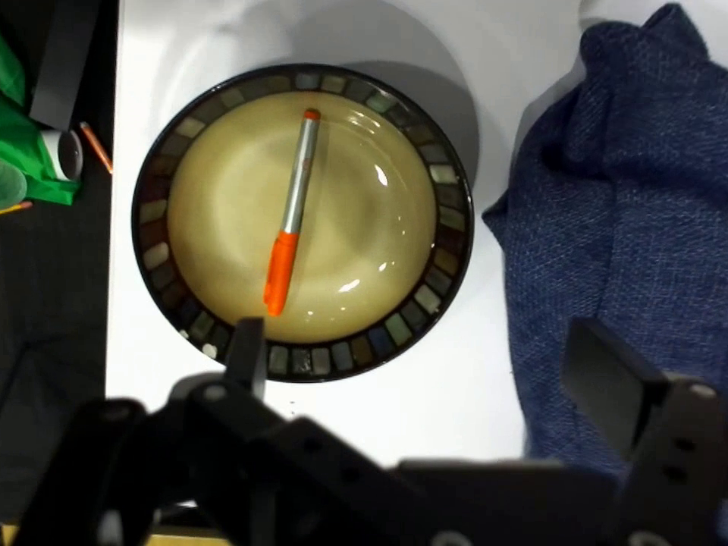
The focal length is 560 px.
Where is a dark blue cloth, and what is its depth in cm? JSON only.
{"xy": [639, 217], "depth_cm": 34.4}
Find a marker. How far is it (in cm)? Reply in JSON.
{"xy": [285, 245], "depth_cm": 36.2}
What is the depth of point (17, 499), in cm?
130.4
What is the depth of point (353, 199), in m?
0.368
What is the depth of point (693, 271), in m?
0.350
